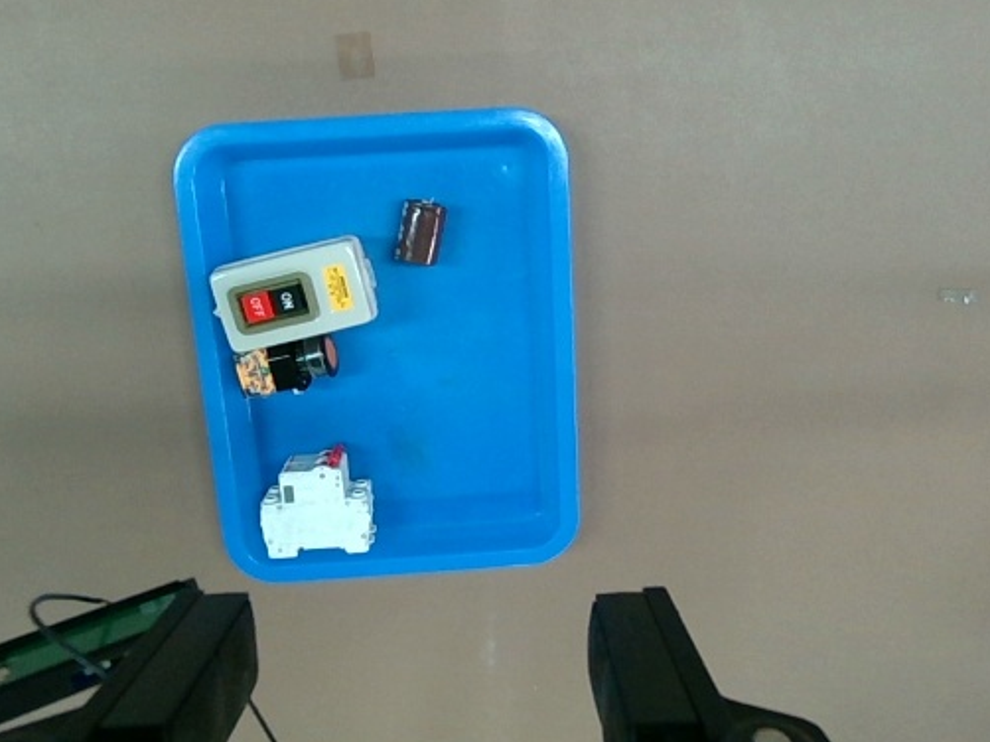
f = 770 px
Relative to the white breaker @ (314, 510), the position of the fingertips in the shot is lower.
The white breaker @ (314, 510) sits 40.4 cm from the gripper's fingertips.
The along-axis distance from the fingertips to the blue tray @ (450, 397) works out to 41.0 cm.
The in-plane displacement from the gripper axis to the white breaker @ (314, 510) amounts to 10.3 cm left and 9.2 cm down.
